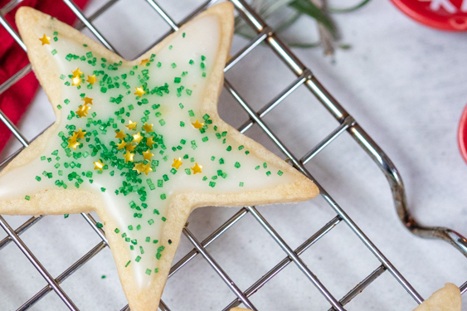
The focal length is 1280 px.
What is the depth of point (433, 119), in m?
0.312
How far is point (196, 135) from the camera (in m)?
0.277
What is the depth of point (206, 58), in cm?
28.1
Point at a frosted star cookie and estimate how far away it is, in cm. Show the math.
Position in the image: (137, 145)
Opposite edges: (29, 58), (313, 196)
Span in pixels = √((313 − 29)² + (196 − 58)²) = 316 px
Physical span ≈ 6.8 cm
Distance = focal length × physical span ÷ span in pixels = 1280 × 6.8 ÷ 316 = 27.5 cm
